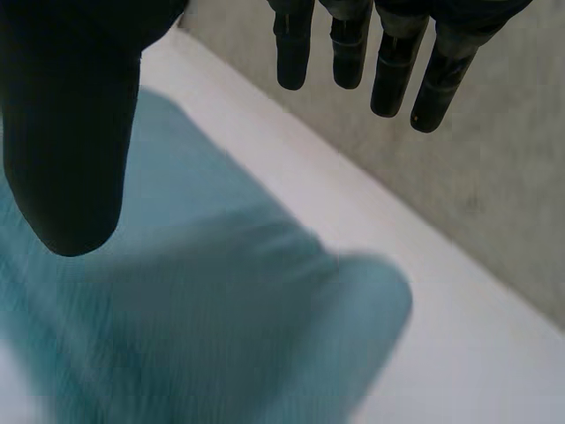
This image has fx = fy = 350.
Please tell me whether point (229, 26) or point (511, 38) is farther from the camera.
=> point (229, 26)
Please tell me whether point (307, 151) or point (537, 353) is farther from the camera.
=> point (307, 151)
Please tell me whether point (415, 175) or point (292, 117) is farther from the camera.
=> point (292, 117)
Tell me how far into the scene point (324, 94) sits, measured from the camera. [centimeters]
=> 68.7 cm
